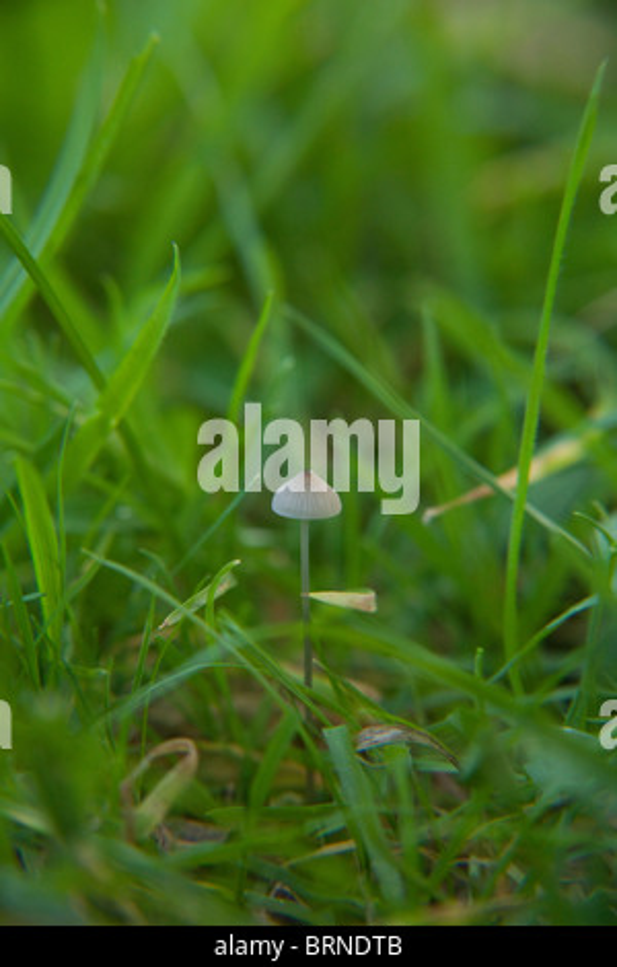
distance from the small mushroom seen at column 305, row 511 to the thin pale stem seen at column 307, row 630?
1.9 cm
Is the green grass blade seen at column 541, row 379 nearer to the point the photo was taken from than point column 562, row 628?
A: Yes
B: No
A
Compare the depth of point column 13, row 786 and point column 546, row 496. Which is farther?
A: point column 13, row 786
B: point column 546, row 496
B
